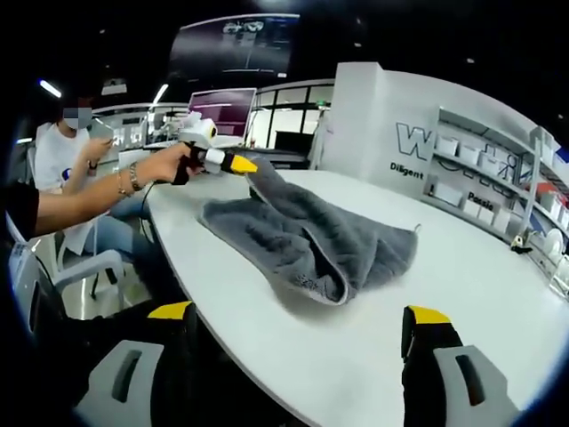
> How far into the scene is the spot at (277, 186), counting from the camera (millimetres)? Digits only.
336
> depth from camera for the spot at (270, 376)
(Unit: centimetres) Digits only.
10.2
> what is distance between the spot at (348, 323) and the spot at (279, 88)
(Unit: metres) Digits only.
5.229
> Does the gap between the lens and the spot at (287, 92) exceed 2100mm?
Yes.
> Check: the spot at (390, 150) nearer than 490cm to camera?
Yes.
